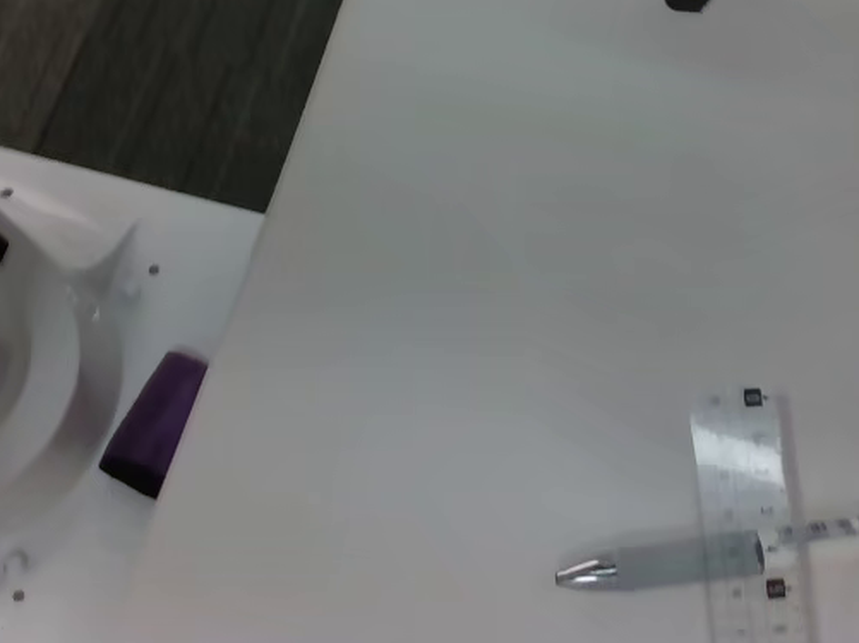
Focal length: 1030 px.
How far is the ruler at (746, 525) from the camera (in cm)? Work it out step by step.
Actual size ~ 2.7 cm
Edge pixels: (704, 529), (803, 520)
Size in pixels = sqrt((803 - 704)**2 + (529 - 520)**2) = 99 px
Distance from the camera = focal length * actual size / size in pixels = 1030 * 2.7 / 99 = 28.1 cm
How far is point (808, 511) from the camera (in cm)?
28.5
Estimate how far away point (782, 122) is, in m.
0.34
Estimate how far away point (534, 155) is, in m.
0.33
